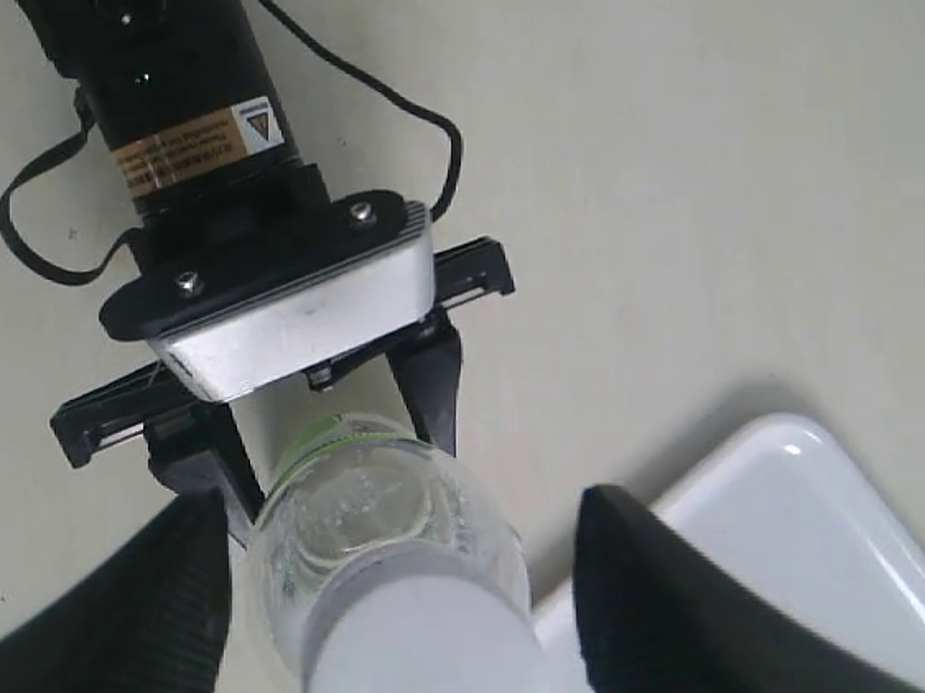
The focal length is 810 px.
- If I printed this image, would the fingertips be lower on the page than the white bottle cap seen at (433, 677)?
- No.
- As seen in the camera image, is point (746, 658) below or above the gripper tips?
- Below.
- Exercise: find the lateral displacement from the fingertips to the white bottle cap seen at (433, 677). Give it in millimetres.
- Right: 4 millimetres.
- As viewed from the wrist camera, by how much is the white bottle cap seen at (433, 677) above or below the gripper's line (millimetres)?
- Down: 23 millimetres.
